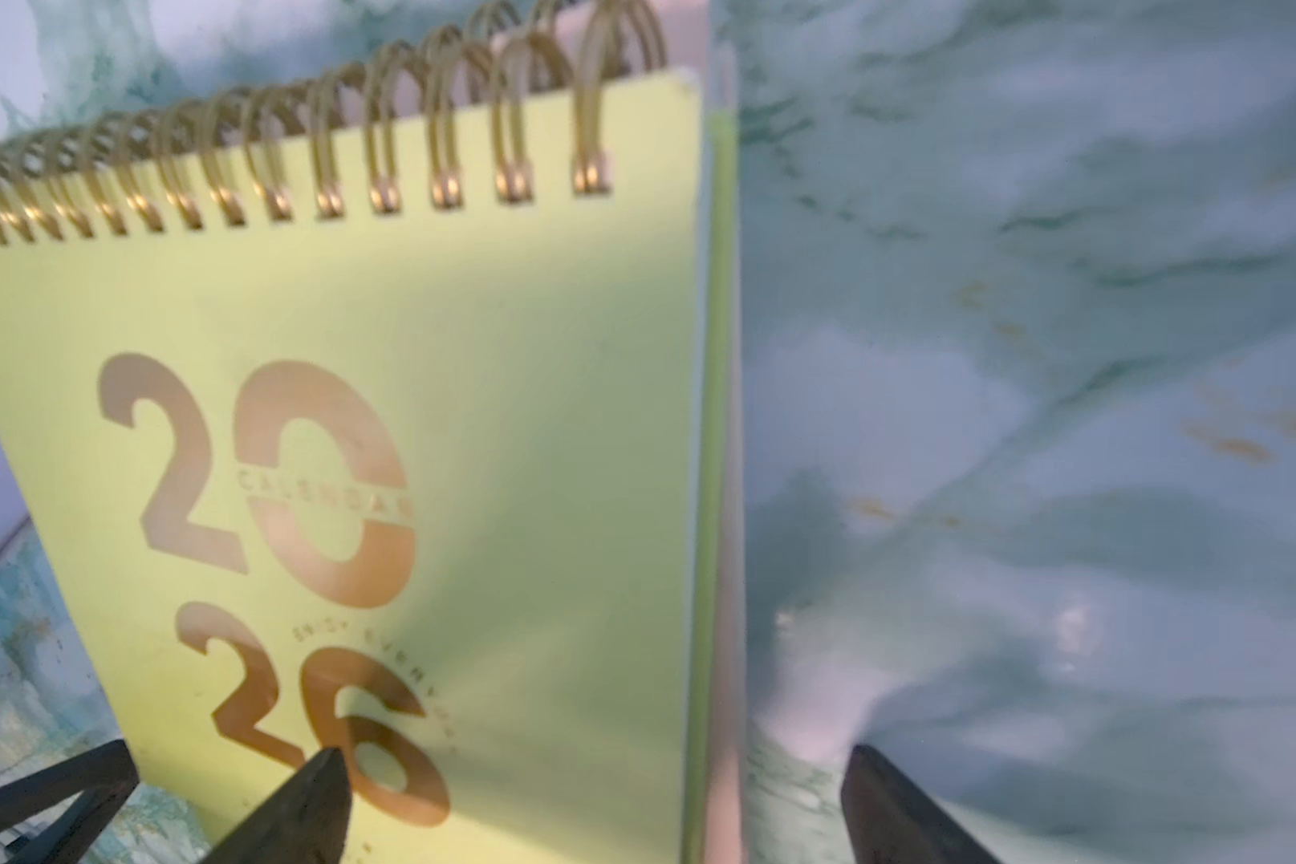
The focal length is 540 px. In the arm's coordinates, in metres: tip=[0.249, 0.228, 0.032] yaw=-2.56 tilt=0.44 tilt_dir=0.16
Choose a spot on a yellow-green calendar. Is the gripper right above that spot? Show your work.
Yellow-green calendar: at (335, 335)
Where the gripper would land: (627, 693)
Offset right in the image ≈ -0.029 m
Offset up in the image ≈ 0.072 m
Image right, in the arm's axes = (cos(yaw), sin(yaw)) = (cos(-2.56), sin(-2.56)) = (-0.836, -0.549)
Image up, in the arm's axes = (-sin(yaw), cos(yaw)) = (0.549, -0.836)
Move = offset right × image right + offset up × image up = -0.029 × (-0.836, -0.549) + 0.072 × (0.549, -0.836) = (0.064, -0.044) m
Goal = tip + move = (0.249, 0.228) + (0.064, -0.044) = (0.313, 0.184) m
Length of the move = √(0.064² + (-0.044)²) = 0.078 m
Lined up (within 0.02 m)? 0.078 ≥ 0.02, so no
